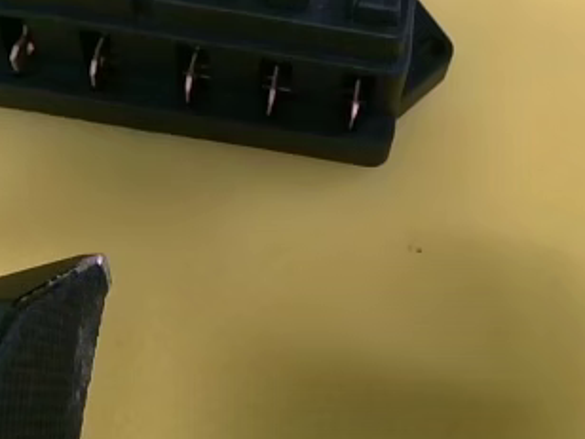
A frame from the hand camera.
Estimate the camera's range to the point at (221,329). It's roughly 127 millimetres from the lens.
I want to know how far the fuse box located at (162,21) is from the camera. Depth: 124 millimetres.
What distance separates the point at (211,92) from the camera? The depth is 133 millimetres.
